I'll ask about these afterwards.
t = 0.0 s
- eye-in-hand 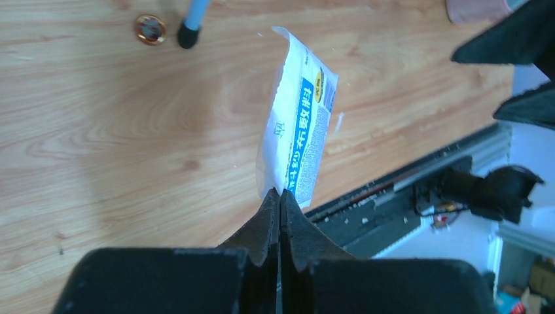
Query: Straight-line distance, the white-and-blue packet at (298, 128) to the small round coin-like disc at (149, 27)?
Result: Estimated: 19.6 centimetres.
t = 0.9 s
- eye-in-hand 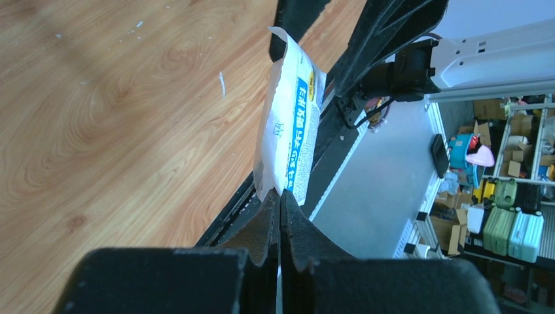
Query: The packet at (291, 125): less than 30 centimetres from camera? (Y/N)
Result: Y
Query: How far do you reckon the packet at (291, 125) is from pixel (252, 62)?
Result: My estimate is 26.8 centimetres.
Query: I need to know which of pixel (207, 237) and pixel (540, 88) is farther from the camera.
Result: Pixel (540, 88), I'd say.
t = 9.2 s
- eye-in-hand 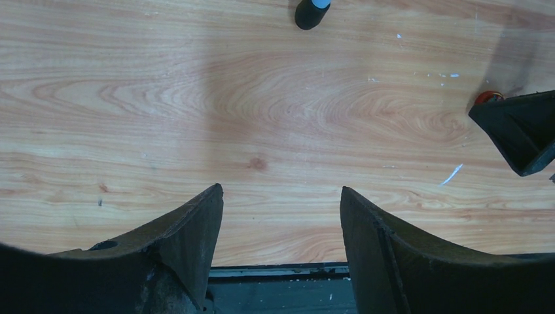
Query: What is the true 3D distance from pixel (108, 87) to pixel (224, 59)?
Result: 8.8 centimetres
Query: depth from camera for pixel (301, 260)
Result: Looks like 30.7 centimetres.
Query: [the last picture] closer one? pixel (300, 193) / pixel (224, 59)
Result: Pixel (224, 59).
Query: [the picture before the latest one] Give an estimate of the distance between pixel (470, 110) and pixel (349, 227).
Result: Around 444.0 centimetres, point to point.
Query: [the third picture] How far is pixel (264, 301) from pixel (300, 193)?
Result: Close to 14.1 centimetres.
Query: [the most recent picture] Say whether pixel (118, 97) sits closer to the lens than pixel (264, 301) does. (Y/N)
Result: Y
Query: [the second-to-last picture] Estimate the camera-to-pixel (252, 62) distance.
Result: 37.8 centimetres, roughly.
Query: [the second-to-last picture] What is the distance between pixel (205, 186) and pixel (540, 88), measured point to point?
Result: Around 65.6 centimetres.
